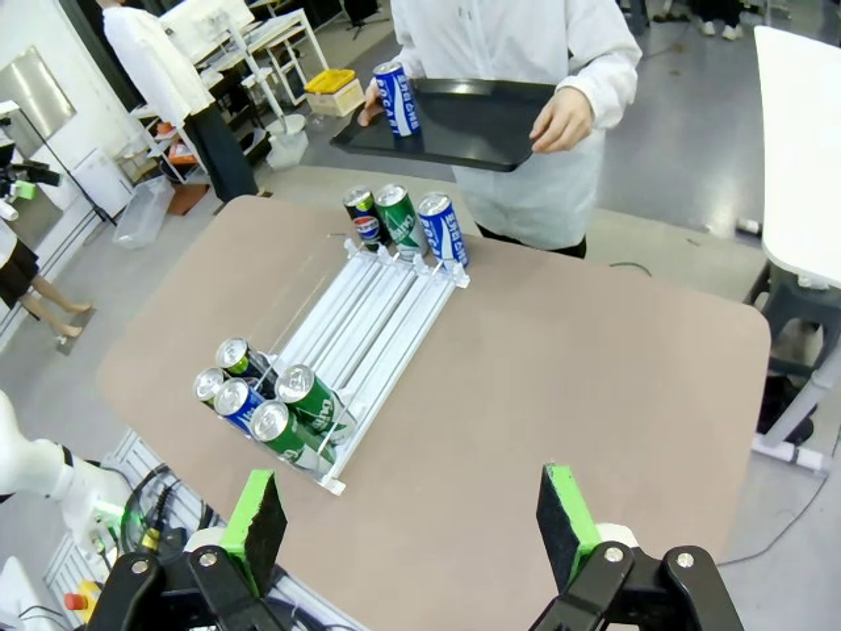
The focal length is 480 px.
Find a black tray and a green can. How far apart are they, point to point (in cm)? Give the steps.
Black tray: pixel (477, 124), depth ≈ 77.2 cm
Green can: pixel (302, 391), depth ≈ 53.4 cm
Difference in the image plane ≈ 48.3 cm
Depth difference = 77.2 - 53.4 = 23.8 cm
Straight-line distance = sqrt(difference in the image plane^2 + depth difference^2) = sqrt(48.3^2 + 23.8^2) = 53.8 cm
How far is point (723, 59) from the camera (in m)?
2.493
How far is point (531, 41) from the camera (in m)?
0.662
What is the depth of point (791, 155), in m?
0.721
